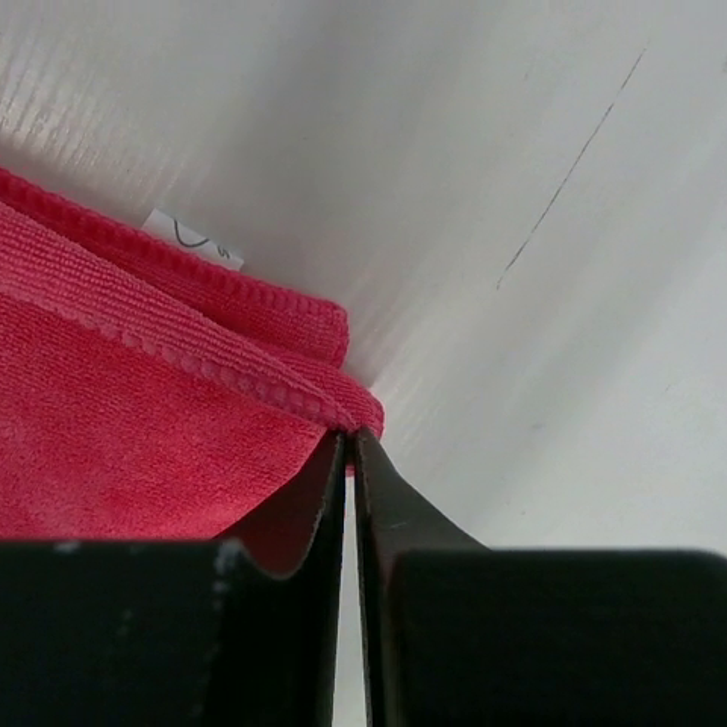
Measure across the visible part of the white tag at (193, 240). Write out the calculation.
Physical span ≈ 2.5 cm
Edges: (147, 218), (242, 264)
Span in the image = √((242 − 147)² + (264 − 218)²) = 106 px
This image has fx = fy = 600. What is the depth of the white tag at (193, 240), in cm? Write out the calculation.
Distance from the camera = focal length × physical span ÷ span in the image = 600 × 2.5 ÷ 106 = 14.2 cm
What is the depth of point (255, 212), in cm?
14.6
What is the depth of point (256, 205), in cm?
14.6
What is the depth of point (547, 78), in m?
0.154
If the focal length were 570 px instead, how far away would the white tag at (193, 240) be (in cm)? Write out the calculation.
Distance from the camera = focal length × physical span ÷ span in the image = 570 × 2.5 ÷ 106 = 13.4 cm
